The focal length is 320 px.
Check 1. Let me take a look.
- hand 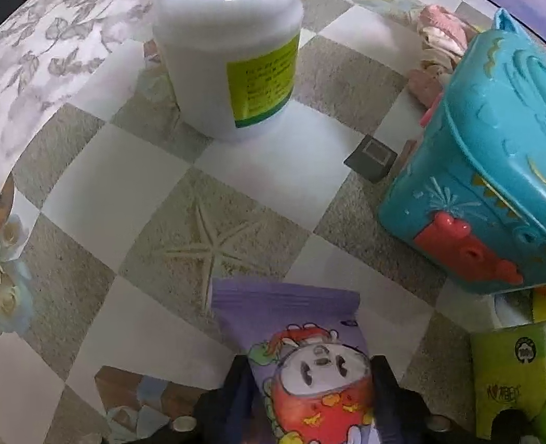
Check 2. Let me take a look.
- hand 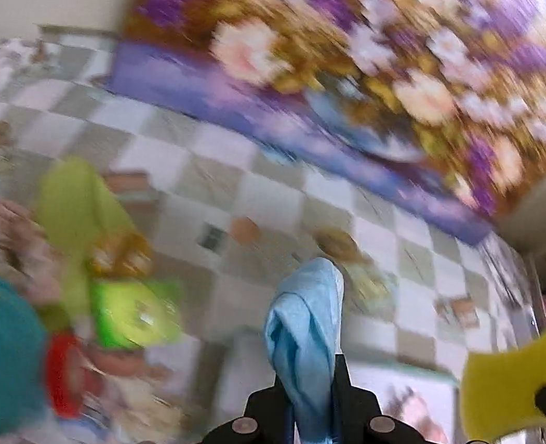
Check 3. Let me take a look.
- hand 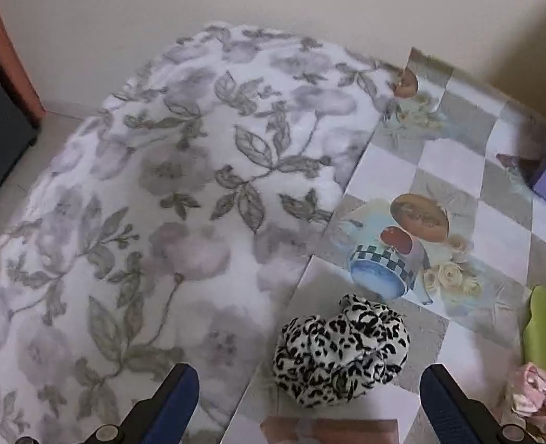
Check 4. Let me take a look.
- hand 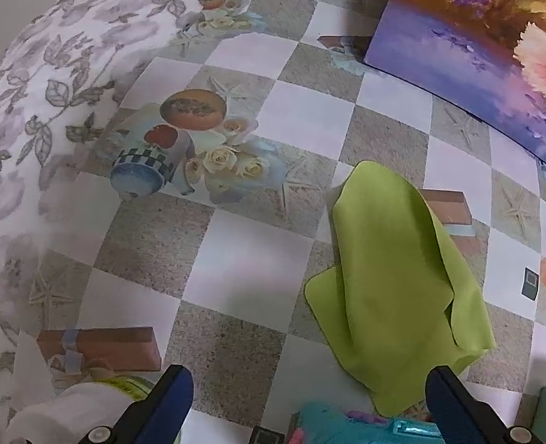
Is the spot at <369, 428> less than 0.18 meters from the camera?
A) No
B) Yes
B) Yes
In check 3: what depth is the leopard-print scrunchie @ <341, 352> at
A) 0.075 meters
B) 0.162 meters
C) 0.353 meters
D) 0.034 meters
B) 0.162 meters
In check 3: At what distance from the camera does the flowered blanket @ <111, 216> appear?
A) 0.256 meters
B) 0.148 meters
A) 0.256 meters
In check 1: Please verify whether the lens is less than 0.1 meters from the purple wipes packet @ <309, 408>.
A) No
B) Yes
B) Yes
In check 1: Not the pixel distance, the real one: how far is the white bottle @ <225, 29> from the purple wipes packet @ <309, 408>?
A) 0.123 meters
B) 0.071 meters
A) 0.123 meters
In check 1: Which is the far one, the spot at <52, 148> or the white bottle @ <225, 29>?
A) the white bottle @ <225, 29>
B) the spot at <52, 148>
B) the spot at <52, 148>
